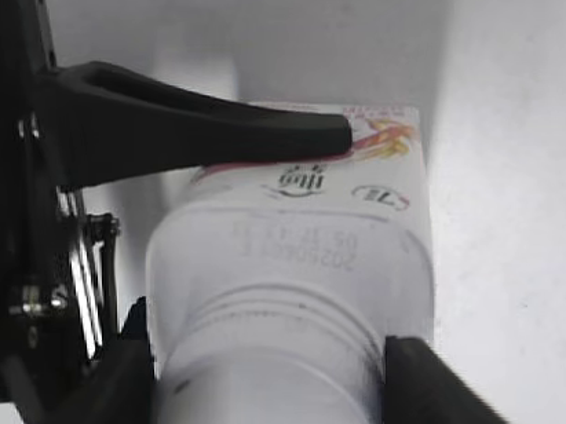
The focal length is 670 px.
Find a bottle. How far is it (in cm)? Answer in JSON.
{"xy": [284, 267], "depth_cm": 11.5}
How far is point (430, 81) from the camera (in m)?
0.197
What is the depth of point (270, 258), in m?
0.117
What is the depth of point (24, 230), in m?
0.156
